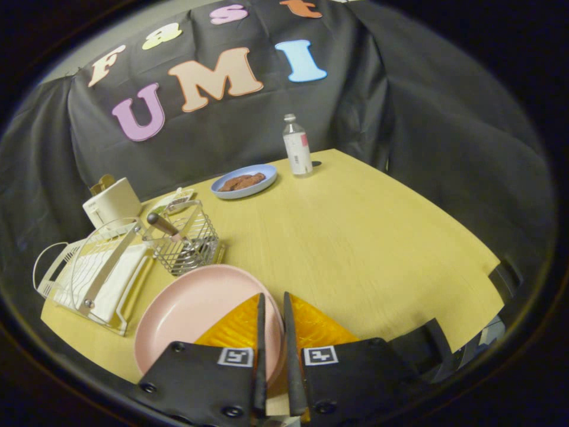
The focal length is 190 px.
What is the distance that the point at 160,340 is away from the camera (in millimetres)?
156

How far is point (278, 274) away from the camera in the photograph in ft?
0.89

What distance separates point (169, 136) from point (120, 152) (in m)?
0.32

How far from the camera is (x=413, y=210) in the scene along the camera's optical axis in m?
0.33

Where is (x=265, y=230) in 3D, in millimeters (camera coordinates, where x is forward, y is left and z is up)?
(374, 37, -37)

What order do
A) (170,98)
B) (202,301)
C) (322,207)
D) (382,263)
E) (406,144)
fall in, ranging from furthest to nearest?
(406,144) > (170,98) > (322,207) > (382,263) > (202,301)

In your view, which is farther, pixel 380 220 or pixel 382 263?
pixel 380 220

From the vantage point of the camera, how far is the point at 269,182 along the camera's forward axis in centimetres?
52.0

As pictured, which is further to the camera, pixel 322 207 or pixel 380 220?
pixel 322 207

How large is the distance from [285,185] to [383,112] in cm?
69.7

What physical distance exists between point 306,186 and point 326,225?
0.19 m

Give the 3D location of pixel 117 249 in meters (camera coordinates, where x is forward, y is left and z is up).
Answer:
(0.236, 0.286, -0.069)

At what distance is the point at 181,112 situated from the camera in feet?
2.17

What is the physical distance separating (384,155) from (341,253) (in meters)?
0.83

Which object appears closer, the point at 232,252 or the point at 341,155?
the point at 232,252

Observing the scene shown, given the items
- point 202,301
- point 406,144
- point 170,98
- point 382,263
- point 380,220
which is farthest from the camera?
point 406,144

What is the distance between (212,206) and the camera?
0.51m

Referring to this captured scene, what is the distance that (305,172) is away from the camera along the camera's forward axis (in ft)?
1.75

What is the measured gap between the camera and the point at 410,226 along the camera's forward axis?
0.971 feet

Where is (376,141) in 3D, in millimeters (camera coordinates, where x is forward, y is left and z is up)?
(797, -444, 397)

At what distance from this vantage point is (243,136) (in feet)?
2.54

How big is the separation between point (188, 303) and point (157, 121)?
2.932 ft

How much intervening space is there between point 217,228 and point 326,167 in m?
0.39
